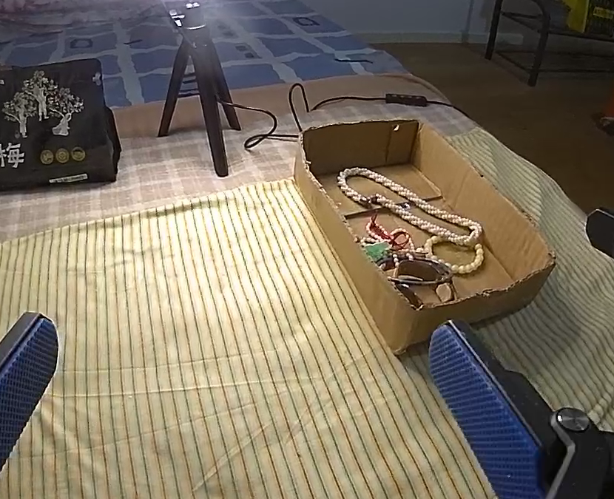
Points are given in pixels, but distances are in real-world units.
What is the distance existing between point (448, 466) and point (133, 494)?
218 millimetres

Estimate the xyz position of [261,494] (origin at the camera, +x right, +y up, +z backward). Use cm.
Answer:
(-2.4, -16.5, -27.4)

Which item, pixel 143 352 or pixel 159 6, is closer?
pixel 143 352

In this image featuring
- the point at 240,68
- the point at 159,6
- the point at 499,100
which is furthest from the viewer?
the point at 499,100

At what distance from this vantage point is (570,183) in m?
1.244

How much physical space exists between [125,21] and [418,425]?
1175mm

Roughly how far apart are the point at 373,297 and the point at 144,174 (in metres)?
0.315

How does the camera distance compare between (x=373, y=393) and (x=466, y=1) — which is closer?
(x=373, y=393)

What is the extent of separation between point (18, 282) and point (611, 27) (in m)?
2.741

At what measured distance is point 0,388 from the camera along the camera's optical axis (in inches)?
2.88

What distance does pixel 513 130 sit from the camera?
1.462 m

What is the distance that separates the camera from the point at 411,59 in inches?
74.78

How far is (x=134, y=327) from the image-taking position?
35.8cm

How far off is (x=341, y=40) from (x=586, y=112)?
1.328 metres

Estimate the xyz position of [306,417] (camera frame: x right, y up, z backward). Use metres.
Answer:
(0.003, -0.124, -0.321)

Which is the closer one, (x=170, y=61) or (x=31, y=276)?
(x=31, y=276)

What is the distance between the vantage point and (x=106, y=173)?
1.613 ft

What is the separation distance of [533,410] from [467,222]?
16.53 inches

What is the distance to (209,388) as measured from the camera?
0.327 metres

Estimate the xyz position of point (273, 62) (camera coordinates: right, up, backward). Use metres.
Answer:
(-0.061, 0.370, -0.852)

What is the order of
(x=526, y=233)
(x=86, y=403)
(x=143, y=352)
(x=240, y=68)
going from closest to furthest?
(x=86, y=403)
(x=143, y=352)
(x=526, y=233)
(x=240, y=68)

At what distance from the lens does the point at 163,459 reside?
0.926 feet

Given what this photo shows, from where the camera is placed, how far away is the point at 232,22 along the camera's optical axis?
1.063 meters
